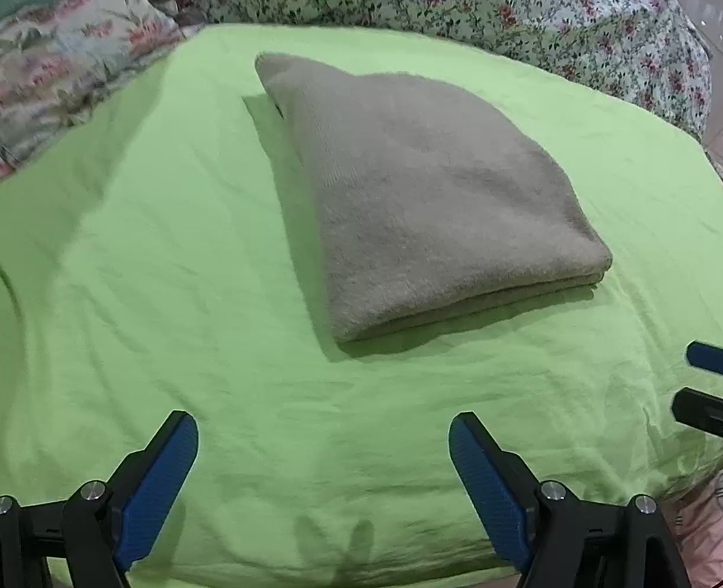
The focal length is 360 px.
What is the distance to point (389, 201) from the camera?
204 mm

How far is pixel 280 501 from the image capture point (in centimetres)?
15.0

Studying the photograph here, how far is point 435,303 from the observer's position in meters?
0.19

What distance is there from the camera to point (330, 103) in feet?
0.80

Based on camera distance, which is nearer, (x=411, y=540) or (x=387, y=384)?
(x=411, y=540)

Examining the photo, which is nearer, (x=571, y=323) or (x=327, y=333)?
(x=327, y=333)

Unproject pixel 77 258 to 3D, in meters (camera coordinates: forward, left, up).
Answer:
(0.213, 0.214, 0.031)

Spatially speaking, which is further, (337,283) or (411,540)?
(337,283)

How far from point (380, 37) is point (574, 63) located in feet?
1.44

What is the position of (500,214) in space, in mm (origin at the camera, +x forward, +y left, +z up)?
(228, -94, 54)

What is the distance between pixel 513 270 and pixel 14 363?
0.33 metres

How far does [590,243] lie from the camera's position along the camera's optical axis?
242 millimetres

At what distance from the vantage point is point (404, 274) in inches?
7.63

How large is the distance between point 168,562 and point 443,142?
31.2cm

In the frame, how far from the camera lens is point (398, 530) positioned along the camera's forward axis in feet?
0.49

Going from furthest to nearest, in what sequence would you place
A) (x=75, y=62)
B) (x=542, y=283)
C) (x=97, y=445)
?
(x=75, y=62), (x=542, y=283), (x=97, y=445)

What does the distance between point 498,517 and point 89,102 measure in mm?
564

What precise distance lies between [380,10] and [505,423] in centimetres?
64.7

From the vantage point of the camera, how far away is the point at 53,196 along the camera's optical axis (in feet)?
0.82

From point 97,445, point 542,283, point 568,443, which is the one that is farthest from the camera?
point 542,283

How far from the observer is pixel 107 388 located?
16.5 cm

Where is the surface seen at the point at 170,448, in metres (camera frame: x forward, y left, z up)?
(0.083, 0.052, -0.042)

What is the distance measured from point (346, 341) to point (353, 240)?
0.06 meters
